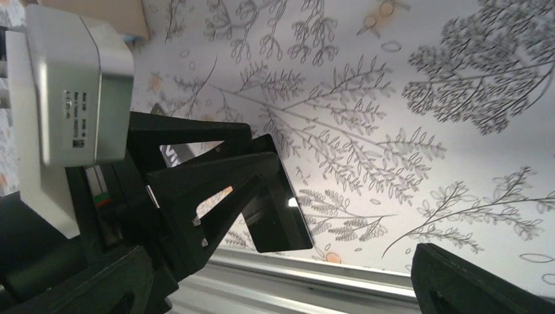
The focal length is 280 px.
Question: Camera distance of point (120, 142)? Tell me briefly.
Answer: Point (120, 142) sits about 3.7 inches away.

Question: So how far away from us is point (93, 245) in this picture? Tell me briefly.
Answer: Point (93, 245) sits about 4.1 inches away.

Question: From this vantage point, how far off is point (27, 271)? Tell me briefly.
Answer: About 4.3 inches from the camera.

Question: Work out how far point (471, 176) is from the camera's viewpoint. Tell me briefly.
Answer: The camera is 5.3 inches from point (471, 176).

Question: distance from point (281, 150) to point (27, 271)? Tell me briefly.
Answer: It's about 5.4 inches.

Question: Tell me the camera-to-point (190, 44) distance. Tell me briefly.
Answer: Roughly 8.1 inches from the viewpoint.

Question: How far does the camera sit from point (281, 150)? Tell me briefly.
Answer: 7.5 inches from the camera.

